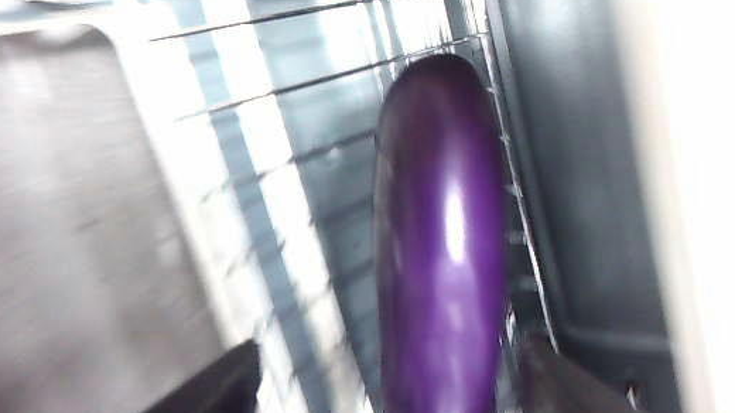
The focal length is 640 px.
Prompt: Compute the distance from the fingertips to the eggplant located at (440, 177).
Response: 7.6 cm

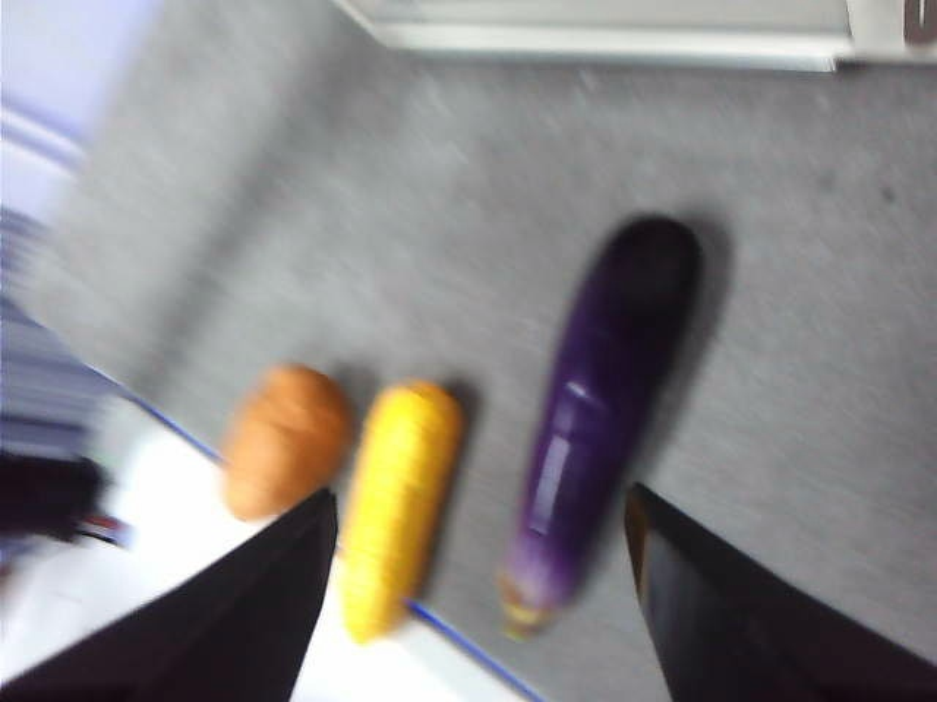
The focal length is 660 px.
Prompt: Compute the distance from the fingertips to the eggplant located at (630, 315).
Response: 18.2 cm

